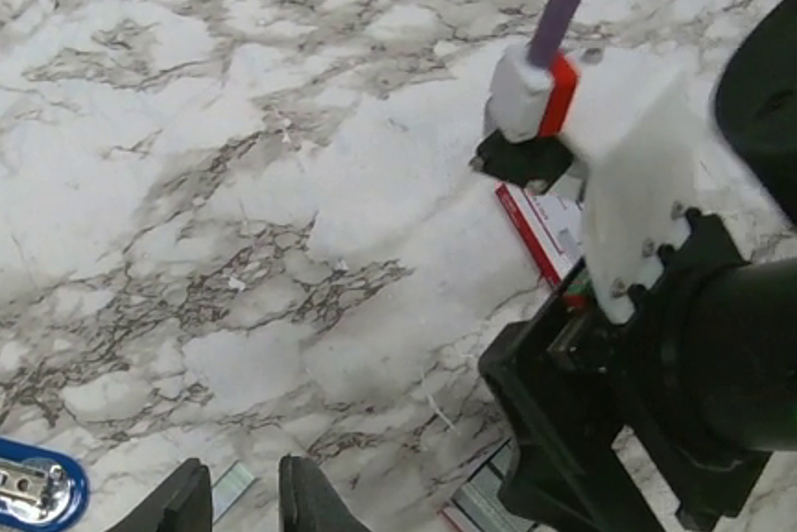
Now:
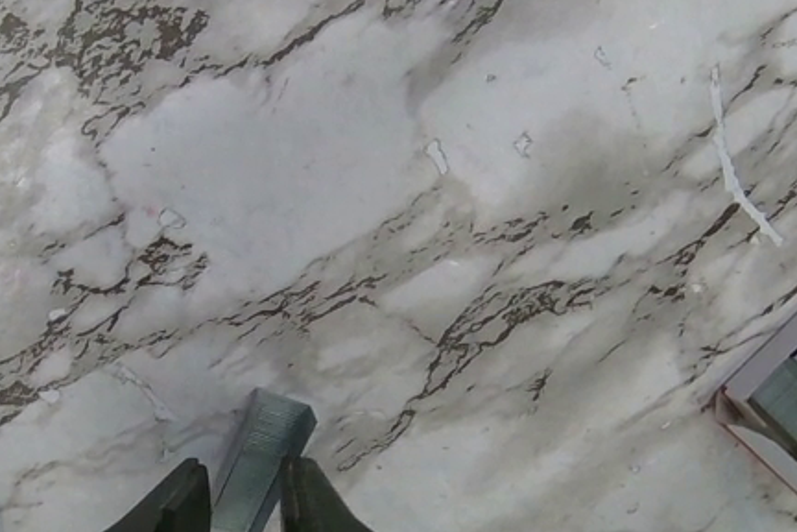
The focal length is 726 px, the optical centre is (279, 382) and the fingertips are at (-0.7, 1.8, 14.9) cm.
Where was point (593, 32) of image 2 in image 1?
[370, 339]
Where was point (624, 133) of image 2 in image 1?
[385, 377]
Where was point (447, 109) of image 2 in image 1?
[313, 356]
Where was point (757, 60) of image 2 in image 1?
[435, 360]
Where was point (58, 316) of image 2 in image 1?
[148, 406]
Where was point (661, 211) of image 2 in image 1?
[404, 410]
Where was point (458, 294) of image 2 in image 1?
[316, 430]
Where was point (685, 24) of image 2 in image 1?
[405, 343]
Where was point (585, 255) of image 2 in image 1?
[372, 423]
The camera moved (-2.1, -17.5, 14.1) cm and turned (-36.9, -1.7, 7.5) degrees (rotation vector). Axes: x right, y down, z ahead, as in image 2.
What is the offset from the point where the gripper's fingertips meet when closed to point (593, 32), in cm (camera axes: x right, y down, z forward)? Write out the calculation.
In image 1: (370, 339)
Lens distortion: small
Corrected for the turn = (370, 339) rotated by (36.9, 1.7, -7.5) degrees = (378, -253)
Disparity in y = -253 - 32 = -285 px
Pixels from centre = -253 - 382 = -635 px
Depth = (focal length × move down - pixels from centre × move ahead) / disparity = (726 × (-17.5) - (-635) × 14.1) / (-285) = (-12705 - (-8953.5)) / (-285) = -3751.5 / (-285) = 13.2 cm
Right of the camera = (x - centre x) × depth / focal length = (593 - 279) × 13.2 / 726 = 5.7 cm
Down from the camera = (y - centre y) × depth / focal length = (32 - 382) × 13.2 / 726 = -6.4 cm
From the fingertips = (right, down, depth) - fingertips = (5.7, -6.4, 13.2) - (-0.7, 1.8, 14.9) = (6.4, -8.2, -1.7) cm
Between the fingers? no
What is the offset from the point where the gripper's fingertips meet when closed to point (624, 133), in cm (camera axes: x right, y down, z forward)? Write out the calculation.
In image 1: (385, 377)
Lens distortion: small
Corrected for the turn = (385, 377) rotated by (36.9, 1.7, -7.5) degrees = (400, -193)
Disparity in y = -193 - 133 = -326 px
Pixels from centre = -193 - 382 = -575 px
Depth = (focal length × move down - pixels from centre × move ahead) / disparity = (726 × (-17.5) - (-575) × 14.1) / (-326) = (-12705 - (-8107.5)) / (-326) = -4597.5 / (-326) = 14.1 cm
Right of the camera = (x - centre x) × depth / focal length = (624 - 279) × 14.1 / 726 = 6.7 cm
Down from the camera = (y - centre y) × depth / focal length = (133 - 382) × 14.1 / 726 = -4.8 cm
From the fingertips = (right, down, depth) - fingertips = (6.7, -4.8, 14.1) - (-0.7, 1.8, 14.9) = (7.4, -6.6, -0.8) cm
Between the fingers? no
